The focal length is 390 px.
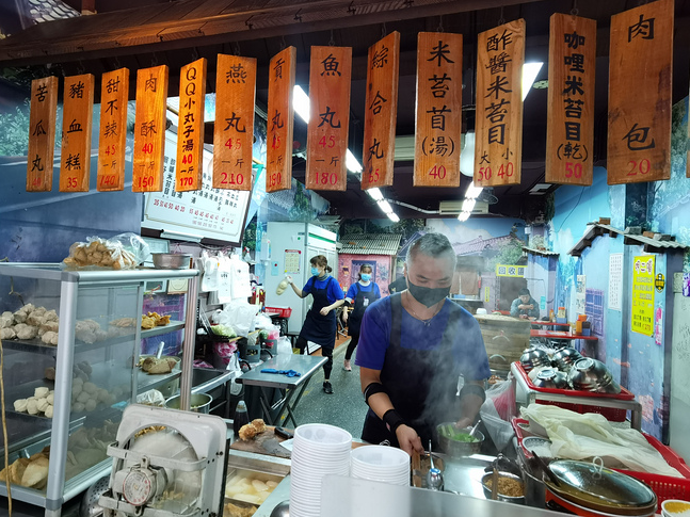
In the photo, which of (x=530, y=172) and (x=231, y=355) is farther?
(x=530, y=172)

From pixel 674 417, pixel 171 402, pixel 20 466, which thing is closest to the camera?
pixel 20 466

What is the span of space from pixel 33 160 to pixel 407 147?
15.6ft

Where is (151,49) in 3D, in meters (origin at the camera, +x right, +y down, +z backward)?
(-1.20, -1.29, -2.37)

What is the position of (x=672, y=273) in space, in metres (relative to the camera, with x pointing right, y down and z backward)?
(3.44, 0.16, -4.35)

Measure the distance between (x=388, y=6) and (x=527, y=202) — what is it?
10.8 meters

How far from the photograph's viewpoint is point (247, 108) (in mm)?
2293

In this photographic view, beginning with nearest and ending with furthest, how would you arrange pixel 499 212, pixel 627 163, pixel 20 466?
pixel 627 163 < pixel 20 466 < pixel 499 212

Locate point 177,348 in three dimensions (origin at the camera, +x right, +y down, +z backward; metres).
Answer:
(-2.07, 1.11, -4.72)

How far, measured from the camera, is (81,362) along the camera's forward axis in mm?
2535

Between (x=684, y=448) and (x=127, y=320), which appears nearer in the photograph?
(x=127, y=320)

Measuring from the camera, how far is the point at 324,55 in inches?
84.7

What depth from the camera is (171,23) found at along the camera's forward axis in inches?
92.2

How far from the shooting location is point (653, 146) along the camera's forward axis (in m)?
1.77

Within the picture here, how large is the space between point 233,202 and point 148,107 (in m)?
3.06

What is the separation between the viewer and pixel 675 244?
4.21 metres

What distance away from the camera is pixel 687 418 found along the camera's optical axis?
3.94 metres

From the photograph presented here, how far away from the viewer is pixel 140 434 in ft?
5.33

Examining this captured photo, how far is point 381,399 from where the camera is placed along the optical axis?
8.16 feet

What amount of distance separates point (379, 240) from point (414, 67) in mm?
14028

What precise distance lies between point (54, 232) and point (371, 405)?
2867 millimetres

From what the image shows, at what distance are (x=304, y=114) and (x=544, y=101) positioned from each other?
142 inches

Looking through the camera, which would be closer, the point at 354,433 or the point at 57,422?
the point at 57,422
